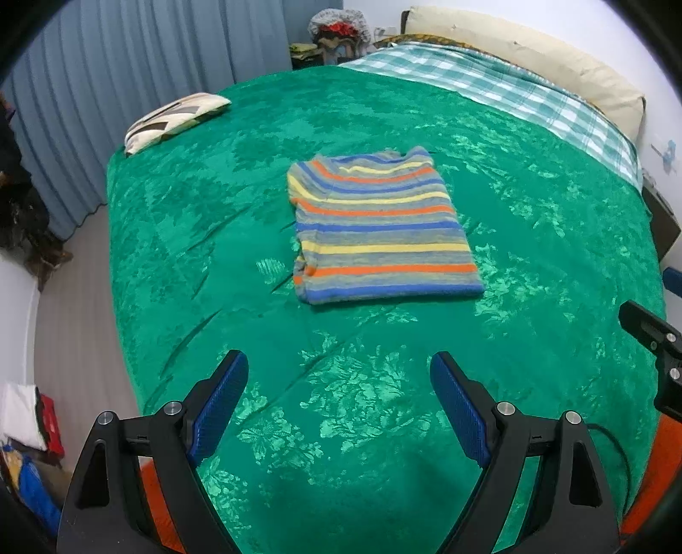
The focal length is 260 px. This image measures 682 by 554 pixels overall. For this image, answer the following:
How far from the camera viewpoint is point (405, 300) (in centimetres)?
22.9

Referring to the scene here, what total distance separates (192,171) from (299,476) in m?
0.484

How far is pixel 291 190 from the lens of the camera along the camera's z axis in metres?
0.320

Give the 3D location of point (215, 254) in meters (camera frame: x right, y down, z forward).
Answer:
(-0.135, -0.030, 0.269)

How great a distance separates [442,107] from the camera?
1.883 feet

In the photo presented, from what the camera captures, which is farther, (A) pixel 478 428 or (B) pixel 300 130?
(B) pixel 300 130

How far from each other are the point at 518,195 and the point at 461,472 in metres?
0.384

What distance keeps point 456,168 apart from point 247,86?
3.179ft

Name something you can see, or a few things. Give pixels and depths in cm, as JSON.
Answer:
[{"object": "green bedspread", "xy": [205, 205], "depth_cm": 32.8}, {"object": "pillow", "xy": [177, 119], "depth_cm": 53.8}, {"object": "folded striped sweater", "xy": [384, 230], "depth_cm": 27.1}]

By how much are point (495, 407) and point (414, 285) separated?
17.0cm

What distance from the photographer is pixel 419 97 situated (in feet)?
2.043

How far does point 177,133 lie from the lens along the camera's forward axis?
0.551 m

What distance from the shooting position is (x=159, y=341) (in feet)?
0.683

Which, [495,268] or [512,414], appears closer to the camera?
[512,414]

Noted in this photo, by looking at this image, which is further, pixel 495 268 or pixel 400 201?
pixel 400 201

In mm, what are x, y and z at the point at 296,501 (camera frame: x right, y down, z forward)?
(-28, 153, 133)

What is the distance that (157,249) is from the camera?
0.920ft

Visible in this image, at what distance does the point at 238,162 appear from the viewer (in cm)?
39.6
